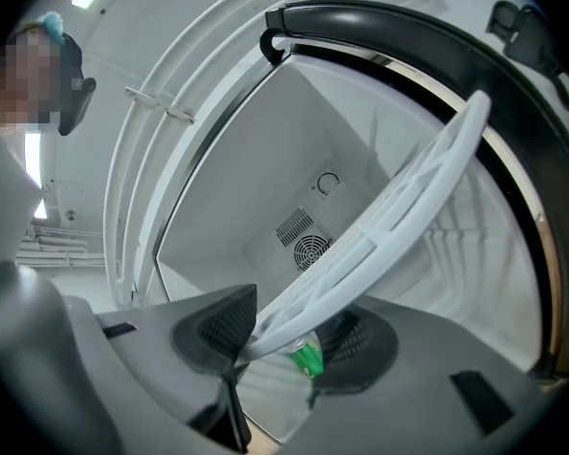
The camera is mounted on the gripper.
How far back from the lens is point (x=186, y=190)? 15.8 centimetres
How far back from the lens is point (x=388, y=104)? 6.4 centimetres
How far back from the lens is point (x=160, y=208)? 93.4 centimetres
